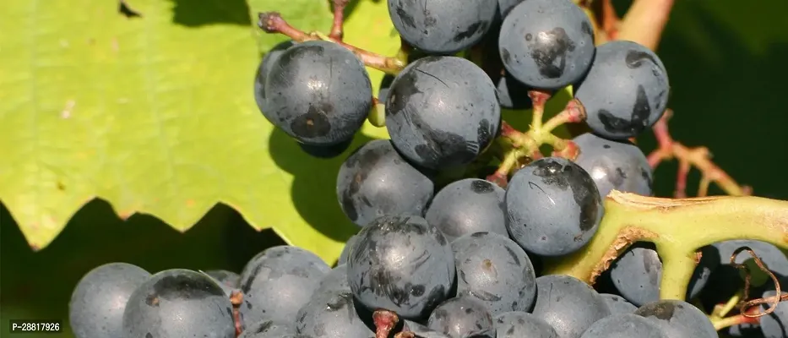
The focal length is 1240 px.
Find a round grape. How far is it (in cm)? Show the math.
Position in the image: (442, 111)
Endpoints: (388, 131), (495, 94)
Apparent span = √((495 - 388)² + (131 - 94)²) = 113 px
Actual span ≈ 1.5 cm
Distance = focal length · actual span / apparent span = 1240 · 1.5 / 113 = 16.5 cm
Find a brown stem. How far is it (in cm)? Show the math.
Position in the image: (300, 35)
Endpoints: (259, 19), (403, 68)
Apparent span = √((403 - 259)² + (68 - 19)²) = 152 px
Actual span ≈ 2.1 cm
Distance = focal length · actual span / apparent span = 1240 · 2.1 / 152 = 17.1 cm
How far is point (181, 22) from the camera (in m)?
0.21
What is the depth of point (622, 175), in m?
0.17
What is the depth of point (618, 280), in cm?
16.8
